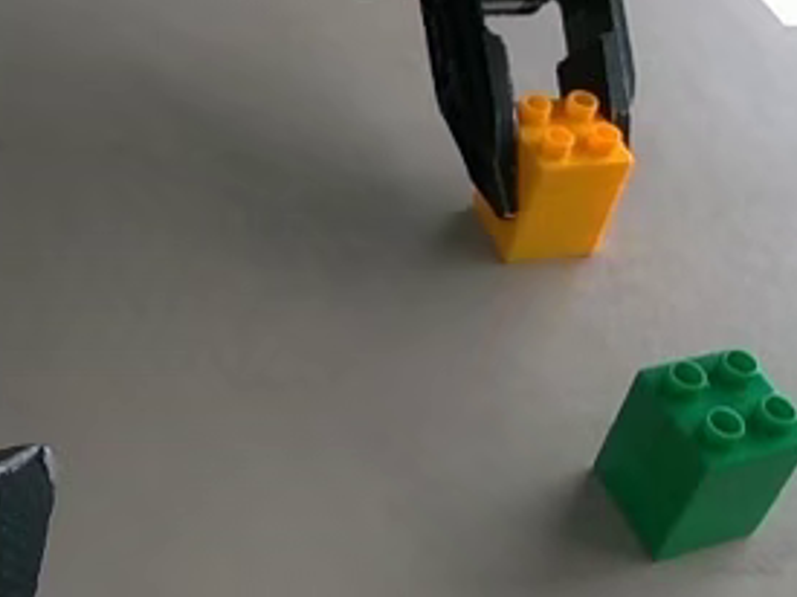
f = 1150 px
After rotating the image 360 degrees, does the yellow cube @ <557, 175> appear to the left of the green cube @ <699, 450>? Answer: yes
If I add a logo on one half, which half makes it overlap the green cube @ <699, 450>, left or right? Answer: right
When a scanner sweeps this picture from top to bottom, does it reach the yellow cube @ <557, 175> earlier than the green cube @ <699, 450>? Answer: yes
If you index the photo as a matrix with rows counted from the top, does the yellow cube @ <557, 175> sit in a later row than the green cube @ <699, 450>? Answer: no
